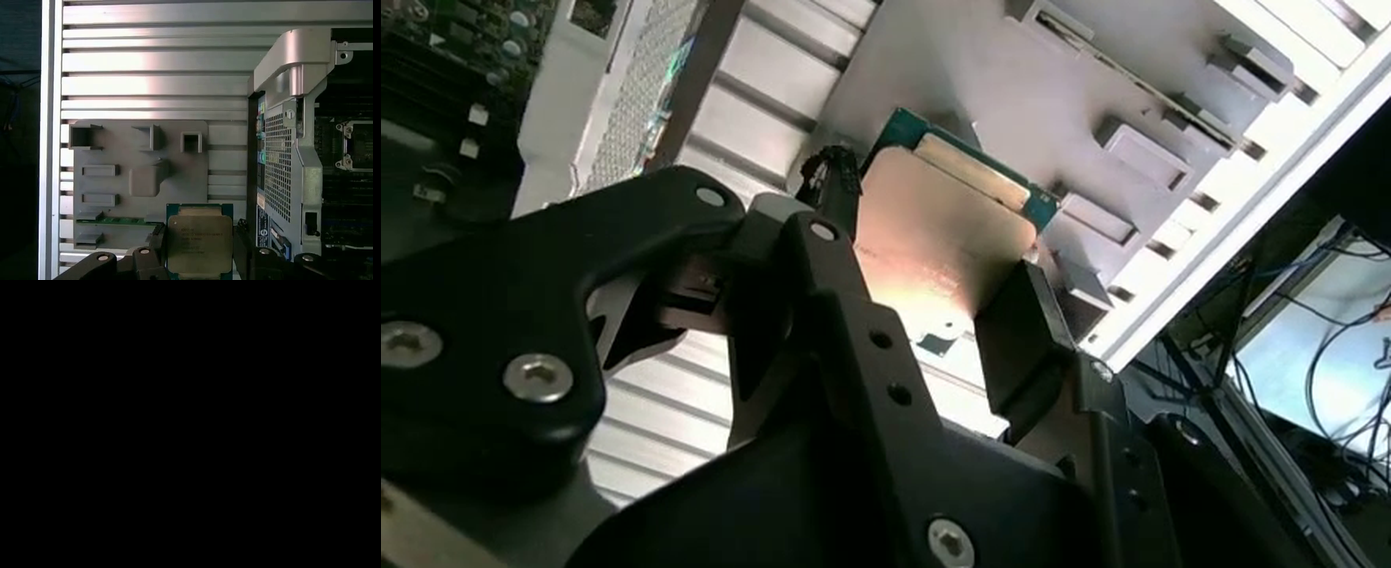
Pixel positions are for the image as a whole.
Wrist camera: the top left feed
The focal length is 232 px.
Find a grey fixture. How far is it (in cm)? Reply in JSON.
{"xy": [140, 169], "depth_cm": 23.0}
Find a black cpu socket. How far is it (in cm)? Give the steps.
Location: (357, 146)
Edges: (353, 120), (353, 171)
Apparent size = 171 - 120 = 51 px
Actual size ≈ 7.5 cm
Distance from the camera = focal length * actual size / apparent size = 232 * 7.5 / 51 = 34.1 cm
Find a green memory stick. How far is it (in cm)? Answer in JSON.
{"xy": [117, 219], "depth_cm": 36.0}
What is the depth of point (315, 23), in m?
0.361
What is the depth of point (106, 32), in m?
0.381
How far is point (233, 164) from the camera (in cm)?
36.8
